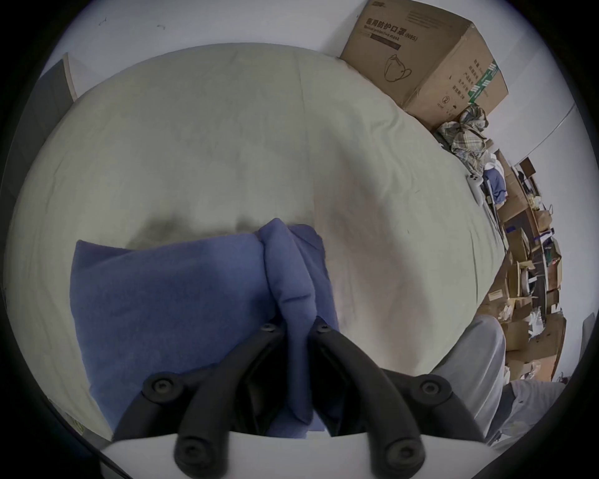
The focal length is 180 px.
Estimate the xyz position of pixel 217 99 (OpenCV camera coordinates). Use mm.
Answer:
(-198, -340, 307)

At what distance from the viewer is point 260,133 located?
232mm

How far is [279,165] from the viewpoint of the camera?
0.664 feet

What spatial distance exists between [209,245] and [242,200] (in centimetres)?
7.1

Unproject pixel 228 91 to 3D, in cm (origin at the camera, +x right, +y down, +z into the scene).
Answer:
(-18.9, -39.3, 33.3)

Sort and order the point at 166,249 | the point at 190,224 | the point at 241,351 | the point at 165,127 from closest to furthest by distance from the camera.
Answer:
the point at 241,351 → the point at 166,249 → the point at 190,224 → the point at 165,127

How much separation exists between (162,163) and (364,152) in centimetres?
30.7

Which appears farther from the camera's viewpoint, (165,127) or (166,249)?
(165,127)

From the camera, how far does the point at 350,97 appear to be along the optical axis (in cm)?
34.8

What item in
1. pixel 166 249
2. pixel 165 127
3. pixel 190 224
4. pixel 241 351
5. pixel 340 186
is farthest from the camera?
pixel 165 127

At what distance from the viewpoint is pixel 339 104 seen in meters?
0.309

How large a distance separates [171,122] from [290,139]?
28.7 cm

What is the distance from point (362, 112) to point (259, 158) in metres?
0.276

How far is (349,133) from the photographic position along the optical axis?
25.1cm

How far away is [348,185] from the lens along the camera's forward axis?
200 mm

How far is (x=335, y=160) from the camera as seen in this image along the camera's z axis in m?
0.215

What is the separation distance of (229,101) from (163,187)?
26.7cm

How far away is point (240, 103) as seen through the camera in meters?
0.287

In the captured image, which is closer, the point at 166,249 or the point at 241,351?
the point at 241,351

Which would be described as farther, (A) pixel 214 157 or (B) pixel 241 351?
(A) pixel 214 157

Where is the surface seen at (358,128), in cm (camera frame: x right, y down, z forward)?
(10.5, -19.9, 26.3)

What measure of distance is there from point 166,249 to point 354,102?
46.4cm

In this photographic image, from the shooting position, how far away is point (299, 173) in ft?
0.652
